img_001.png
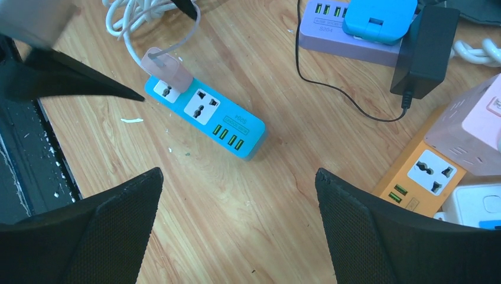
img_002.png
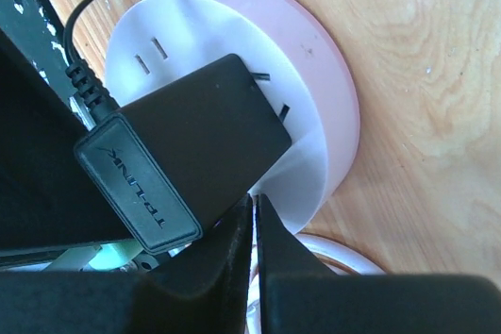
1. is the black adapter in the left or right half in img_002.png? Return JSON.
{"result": "left"}
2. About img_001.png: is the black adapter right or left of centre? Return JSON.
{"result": "right"}
